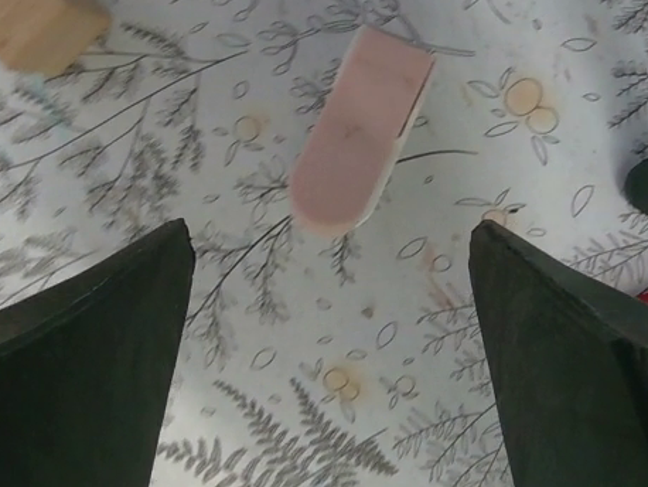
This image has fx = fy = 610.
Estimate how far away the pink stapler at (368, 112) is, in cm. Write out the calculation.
True span ≈ 6.1 cm
Opposite edges: (313, 233), (402, 40)
Apparent span = √((402 − 313)² + (233 − 40)²) = 213 px
Distance from the camera = focal length × true span / apparent span = 610 × 6.1 / 213 = 17.5 cm
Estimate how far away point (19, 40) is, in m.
0.190
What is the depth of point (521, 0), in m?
0.199
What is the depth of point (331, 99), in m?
0.170
